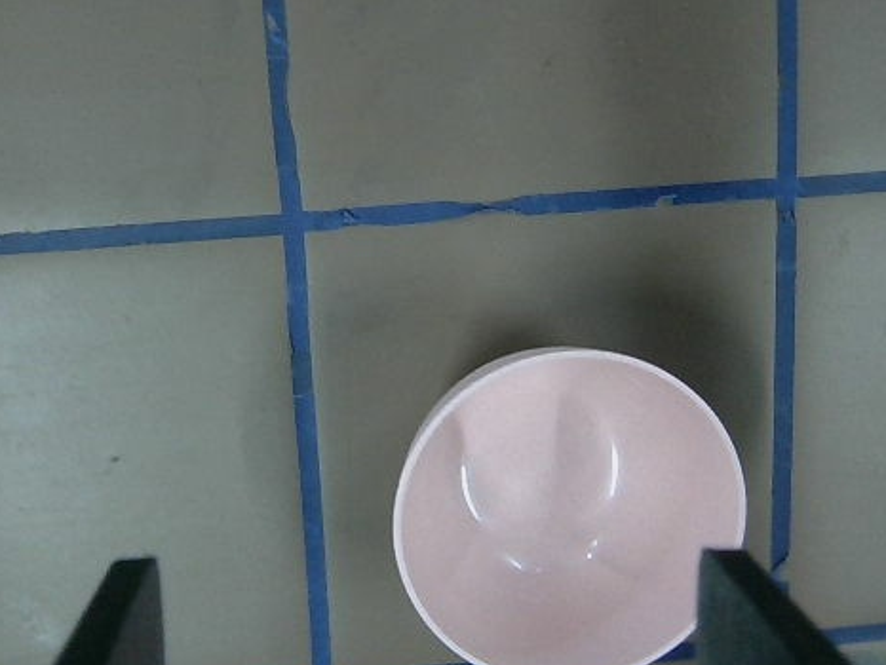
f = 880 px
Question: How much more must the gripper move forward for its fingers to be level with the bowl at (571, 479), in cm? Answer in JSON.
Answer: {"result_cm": 27}

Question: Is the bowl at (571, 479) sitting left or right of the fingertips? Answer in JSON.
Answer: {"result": "right"}

